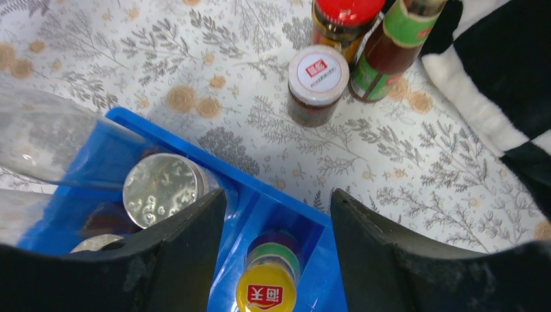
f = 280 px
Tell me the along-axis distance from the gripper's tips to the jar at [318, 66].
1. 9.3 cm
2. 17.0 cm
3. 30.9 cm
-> 2
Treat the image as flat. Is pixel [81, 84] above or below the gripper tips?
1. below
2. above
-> 2
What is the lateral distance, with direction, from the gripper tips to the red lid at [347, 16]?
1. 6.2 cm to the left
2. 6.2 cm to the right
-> 2
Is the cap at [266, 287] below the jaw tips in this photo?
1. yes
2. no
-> 1
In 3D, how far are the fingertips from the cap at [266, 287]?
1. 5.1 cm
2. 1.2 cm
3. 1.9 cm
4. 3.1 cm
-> 1
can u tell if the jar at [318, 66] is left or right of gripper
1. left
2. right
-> 2
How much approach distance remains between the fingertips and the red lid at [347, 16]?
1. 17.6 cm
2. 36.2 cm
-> 1
